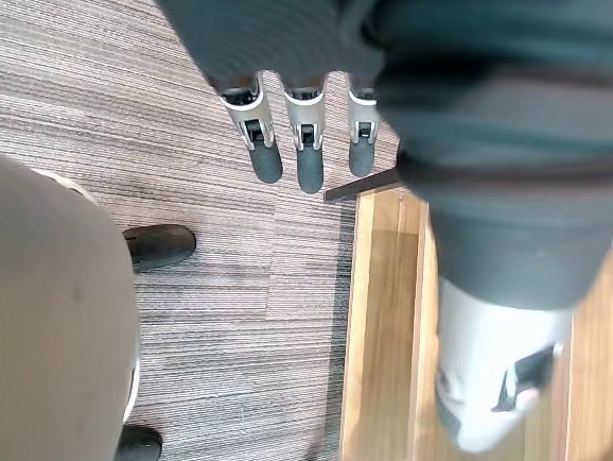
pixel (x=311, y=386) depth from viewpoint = 607 millimeters
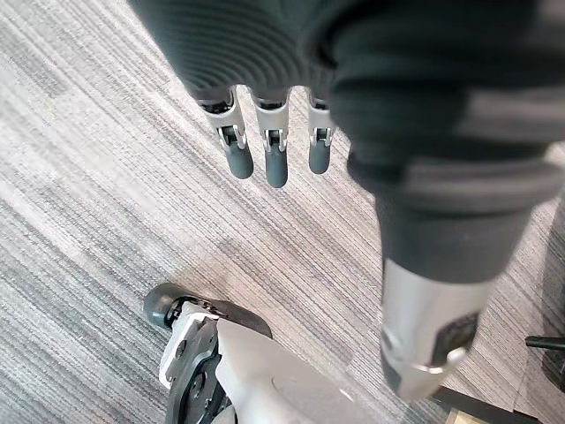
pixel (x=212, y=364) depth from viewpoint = 144 millimeters
